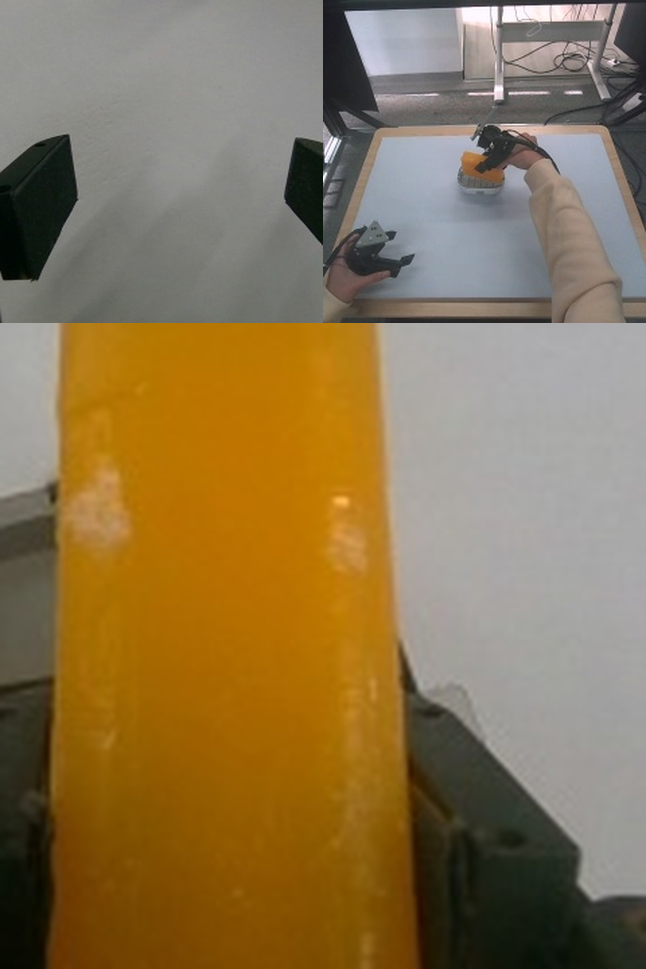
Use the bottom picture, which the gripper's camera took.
So how far is the orange slab @ [222, 733] from point [313, 425]?
[1] 0.058 m [2] 0.121 m [3] 0.028 m [4] 0.014 m
Answer: [3]
distance camera the orange slab @ [222, 733]
[1] 0.224 m [2] 0.049 m [3] 0.082 m [4] 0.135 m
Answer: [3]
Please tell me the depth of point [602, 366] as seen from the camera.
[1] 0.132 m [2] 0.248 m
Answer: [2]
I want to know how far point [355, 709] is from the camera.
[1] 0.428 m [2] 0.084 m [3] 0.249 m [4] 0.145 m
Answer: [2]
Along the viewing direction, how far away is point [313, 425]?
[1] 0.090 m [2] 0.136 m
Answer: [1]
